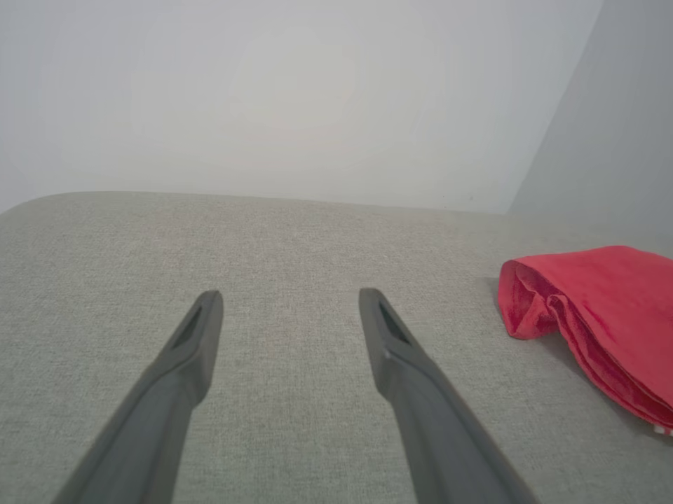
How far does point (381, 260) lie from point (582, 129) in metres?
0.619

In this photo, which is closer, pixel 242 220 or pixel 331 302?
pixel 331 302

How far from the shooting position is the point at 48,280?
0.889 ft

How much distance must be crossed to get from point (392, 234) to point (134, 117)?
486mm

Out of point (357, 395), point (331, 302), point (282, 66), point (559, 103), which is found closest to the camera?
point (357, 395)

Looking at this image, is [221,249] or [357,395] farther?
[221,249]

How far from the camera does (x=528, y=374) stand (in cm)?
27.0

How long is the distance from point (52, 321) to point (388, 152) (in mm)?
601

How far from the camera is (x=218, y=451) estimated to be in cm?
18.6

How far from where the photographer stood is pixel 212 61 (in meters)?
0.534

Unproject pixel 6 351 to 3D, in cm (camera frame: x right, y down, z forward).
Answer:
(-22.7, 7.0, 20.9)

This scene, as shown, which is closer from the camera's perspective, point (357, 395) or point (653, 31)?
point (357, 395)

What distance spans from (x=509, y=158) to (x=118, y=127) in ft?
2.496

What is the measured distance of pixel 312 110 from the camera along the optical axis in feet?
2.000

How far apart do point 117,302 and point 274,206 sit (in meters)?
0.235

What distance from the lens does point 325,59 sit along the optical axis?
0.568 metres

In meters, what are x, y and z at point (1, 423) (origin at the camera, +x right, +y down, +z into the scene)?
(-0.191, 0.100, 0.172)

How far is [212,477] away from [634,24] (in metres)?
0.902

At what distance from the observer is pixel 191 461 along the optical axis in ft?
0.590

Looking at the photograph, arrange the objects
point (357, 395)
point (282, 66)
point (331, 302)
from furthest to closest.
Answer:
point (282, 66)
point (331, 302)
point (357, 395)

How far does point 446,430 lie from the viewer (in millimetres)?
65

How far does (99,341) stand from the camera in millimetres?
226

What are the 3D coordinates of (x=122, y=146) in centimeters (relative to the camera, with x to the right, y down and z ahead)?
(-38.5, -19.2, 57.1)
